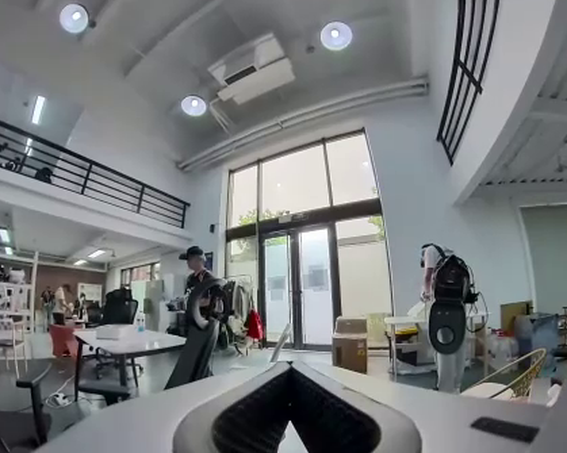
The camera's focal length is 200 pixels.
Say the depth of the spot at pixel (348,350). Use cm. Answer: Around 254.9 cm
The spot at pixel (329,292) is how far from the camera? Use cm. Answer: Around 379.7 cm
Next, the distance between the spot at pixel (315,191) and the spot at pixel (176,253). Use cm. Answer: Around 406.1 cm
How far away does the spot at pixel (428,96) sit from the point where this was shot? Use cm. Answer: Around 346.2 cm
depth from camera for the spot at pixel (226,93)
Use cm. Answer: Around 410.0 cm
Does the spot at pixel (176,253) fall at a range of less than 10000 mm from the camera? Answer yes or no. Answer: Yes
